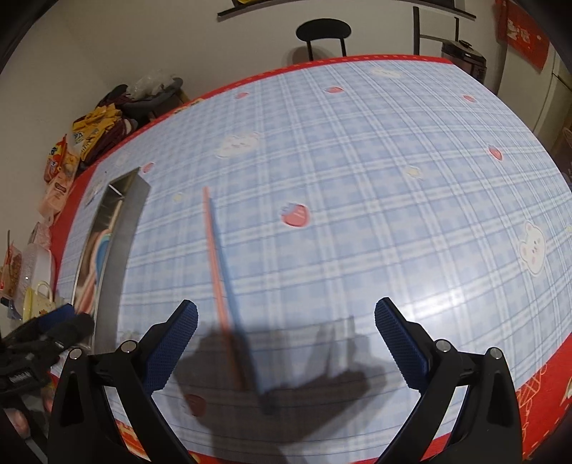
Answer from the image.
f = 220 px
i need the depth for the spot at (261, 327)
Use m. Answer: Maybe 0.169 meters.
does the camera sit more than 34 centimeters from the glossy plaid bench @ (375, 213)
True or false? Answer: False.
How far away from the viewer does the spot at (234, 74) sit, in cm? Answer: About 92.5 centimeters.
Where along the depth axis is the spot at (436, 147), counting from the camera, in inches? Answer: Approximately 8.0 inches.
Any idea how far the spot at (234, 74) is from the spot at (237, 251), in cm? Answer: It's about 116.9 centimeters.
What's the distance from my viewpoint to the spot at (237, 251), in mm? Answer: Roughly 206 millimeters.
